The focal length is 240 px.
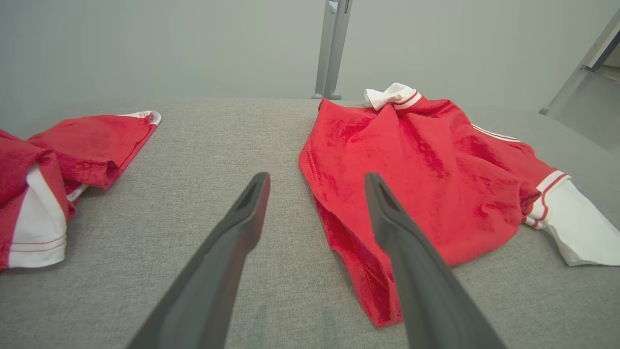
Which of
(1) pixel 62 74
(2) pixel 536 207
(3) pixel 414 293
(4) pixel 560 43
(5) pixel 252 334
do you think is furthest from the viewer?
(4) pixel 560 43

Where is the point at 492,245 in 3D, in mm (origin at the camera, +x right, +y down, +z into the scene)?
(163, 70, 206)

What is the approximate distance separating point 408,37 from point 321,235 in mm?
717

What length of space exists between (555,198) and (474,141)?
0.387ft

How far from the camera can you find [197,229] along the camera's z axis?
0.21 meters

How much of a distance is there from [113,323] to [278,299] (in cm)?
11.4

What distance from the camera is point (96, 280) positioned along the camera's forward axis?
0.556ft

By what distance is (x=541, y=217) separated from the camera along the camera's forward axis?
0.24 metres

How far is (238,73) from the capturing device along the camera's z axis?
67.1 cm

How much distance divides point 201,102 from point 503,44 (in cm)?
94.6

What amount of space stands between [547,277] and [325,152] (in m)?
0.25

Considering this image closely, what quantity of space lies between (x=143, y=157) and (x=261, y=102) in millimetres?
208

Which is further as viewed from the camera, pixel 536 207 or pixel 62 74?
pixel 62 74

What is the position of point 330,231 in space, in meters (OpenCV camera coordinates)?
(0.019, 0.058, 0.214)

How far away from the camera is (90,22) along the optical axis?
0.53 m

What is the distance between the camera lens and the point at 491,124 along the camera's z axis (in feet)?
1.43

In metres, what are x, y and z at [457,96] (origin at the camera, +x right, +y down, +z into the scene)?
(0.547, -0.262, 0.862)

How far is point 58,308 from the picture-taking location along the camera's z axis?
0.504 ft

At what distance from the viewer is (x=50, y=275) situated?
166mm

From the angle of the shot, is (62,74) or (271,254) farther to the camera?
(62,74)

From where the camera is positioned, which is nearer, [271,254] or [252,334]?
[252,334]

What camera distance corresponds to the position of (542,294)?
0.658 ft

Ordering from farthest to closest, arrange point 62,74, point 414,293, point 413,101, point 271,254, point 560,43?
point 560,43, point 62,74, point 413,101, point 271,254, point 414,293
